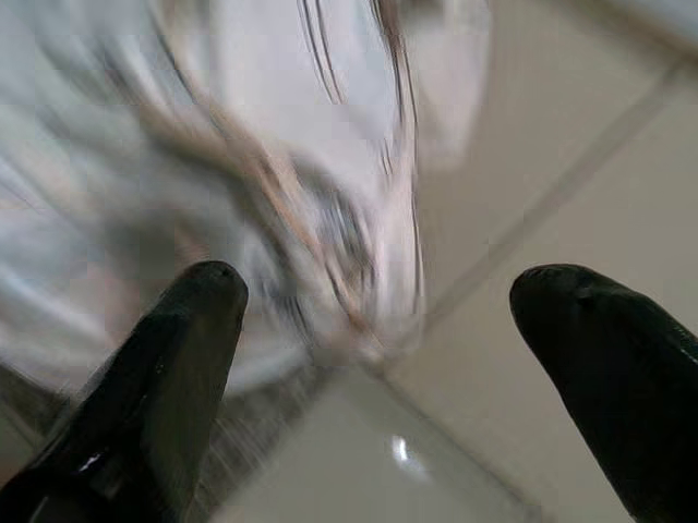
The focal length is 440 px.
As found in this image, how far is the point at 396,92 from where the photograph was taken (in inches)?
9.19

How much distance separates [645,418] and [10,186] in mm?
204

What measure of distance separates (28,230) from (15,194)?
0.01 meters

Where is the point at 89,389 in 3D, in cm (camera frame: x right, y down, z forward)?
(-3.6, 1.8, 6.0)

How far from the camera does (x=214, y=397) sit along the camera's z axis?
8.4cm

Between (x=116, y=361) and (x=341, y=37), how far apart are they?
17.9 centimetres

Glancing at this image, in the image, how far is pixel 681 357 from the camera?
62mm

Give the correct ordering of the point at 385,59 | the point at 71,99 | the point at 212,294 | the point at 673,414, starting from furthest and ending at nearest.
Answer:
the point at 385,59
the point at 71,99
the point at 212,294
the point at 673,414

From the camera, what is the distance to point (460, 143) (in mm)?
350

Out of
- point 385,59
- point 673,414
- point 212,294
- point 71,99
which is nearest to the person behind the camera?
point 673,414

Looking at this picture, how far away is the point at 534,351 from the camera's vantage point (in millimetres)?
97

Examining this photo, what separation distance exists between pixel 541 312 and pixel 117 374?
78mm

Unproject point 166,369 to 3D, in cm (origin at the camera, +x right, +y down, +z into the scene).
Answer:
(-2.6, 1.6, 6.3)

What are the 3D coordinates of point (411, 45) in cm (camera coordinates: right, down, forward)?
(3.3, -11.2, 23.3)

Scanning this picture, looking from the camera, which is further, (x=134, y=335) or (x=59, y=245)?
(x=59, y=245)

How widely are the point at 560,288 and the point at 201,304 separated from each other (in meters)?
0.07

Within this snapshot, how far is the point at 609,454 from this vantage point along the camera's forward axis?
7.5 centimetres

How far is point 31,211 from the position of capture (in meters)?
0.17

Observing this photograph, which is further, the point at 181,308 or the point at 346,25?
the point at 346,25

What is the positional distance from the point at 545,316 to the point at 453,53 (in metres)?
0.25

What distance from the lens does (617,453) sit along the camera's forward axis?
7.3 centimetres

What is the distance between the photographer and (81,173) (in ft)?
0.56

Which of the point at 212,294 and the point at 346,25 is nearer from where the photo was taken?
the point at 212,294
